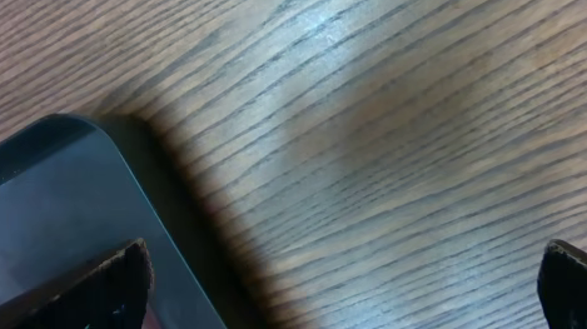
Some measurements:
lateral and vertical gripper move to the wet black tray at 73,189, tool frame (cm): 15 left, 6 down
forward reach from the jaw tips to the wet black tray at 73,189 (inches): 4
